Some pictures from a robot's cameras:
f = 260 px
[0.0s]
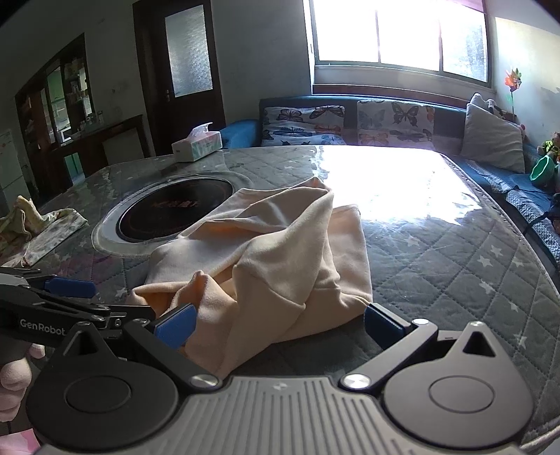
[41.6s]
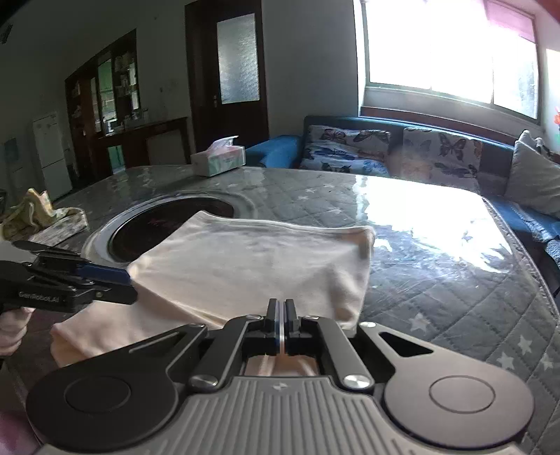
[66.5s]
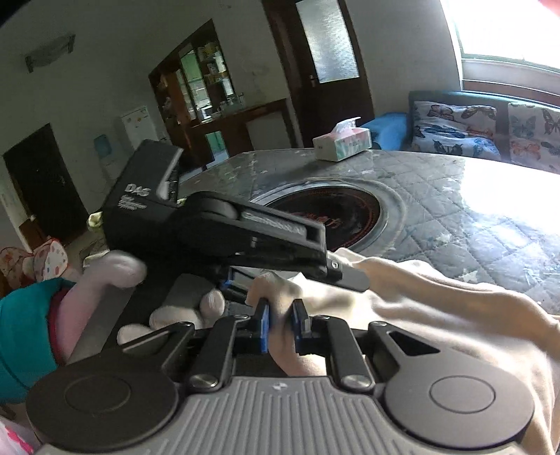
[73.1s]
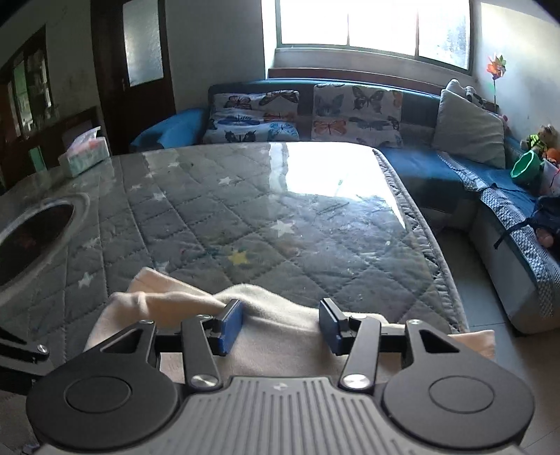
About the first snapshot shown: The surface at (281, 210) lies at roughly 29.0 cm from the camera.
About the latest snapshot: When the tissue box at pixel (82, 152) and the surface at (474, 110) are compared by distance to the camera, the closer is the tissue box at pixel (82, 152).
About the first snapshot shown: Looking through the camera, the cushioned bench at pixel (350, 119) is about 172.1 cm away.
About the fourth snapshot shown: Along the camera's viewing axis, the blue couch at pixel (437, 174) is 114.4 cm out.
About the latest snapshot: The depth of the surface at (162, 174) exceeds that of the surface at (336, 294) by 20.8 cm.
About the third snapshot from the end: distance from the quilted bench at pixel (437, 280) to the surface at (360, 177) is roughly 37.4 cm
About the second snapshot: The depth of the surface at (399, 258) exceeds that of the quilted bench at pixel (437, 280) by 4.2 cm.
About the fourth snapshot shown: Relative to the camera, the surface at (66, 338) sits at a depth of 15.7 cm.
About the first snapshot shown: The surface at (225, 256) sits 25.5 cm from the camera.
